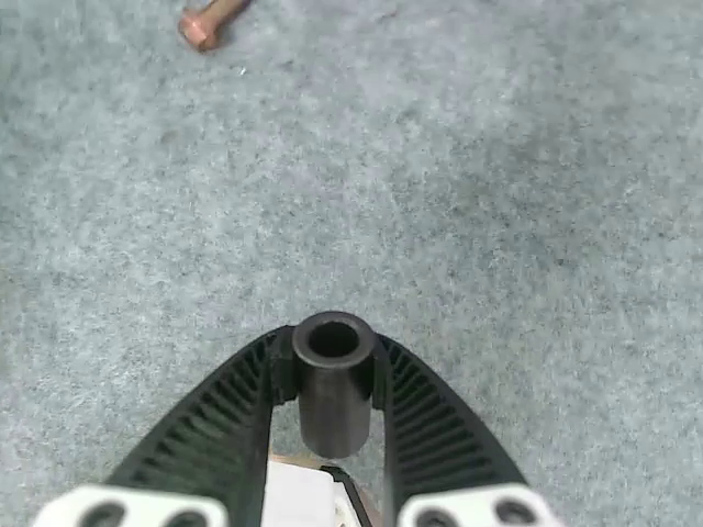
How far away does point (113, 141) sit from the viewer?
23.2cm

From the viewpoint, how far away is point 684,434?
268mm

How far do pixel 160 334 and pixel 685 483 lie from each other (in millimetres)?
289

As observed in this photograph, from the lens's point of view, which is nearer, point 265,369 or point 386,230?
point 265,369

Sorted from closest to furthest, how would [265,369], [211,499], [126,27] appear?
[211,499]
[265,369]
[126,27]

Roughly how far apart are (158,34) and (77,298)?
129 millimetres

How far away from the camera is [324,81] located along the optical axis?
0.782 ft

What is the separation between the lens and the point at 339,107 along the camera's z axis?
0.240 metres

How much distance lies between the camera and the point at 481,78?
0.244 m

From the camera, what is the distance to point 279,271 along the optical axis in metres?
0.243

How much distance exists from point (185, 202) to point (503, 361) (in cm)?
17.8

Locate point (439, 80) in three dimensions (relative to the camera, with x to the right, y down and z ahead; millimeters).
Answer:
(38, -90, 243)

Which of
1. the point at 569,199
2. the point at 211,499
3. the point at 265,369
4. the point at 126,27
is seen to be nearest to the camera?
the point at 211,499

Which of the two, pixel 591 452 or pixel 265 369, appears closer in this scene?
pixel 265 369

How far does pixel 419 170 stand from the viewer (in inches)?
9.67

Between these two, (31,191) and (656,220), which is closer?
(31,191)

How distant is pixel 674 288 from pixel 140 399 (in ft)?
0.915

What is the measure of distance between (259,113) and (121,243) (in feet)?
0.295

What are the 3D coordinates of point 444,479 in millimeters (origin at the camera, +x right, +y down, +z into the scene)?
(14, 36, 84)

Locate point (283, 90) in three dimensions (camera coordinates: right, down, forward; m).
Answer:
(-0.037, -0.083, 0.237)

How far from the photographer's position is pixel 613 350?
0.860 feet

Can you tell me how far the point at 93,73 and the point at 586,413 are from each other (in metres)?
0.296

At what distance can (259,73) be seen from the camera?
0.772 feet
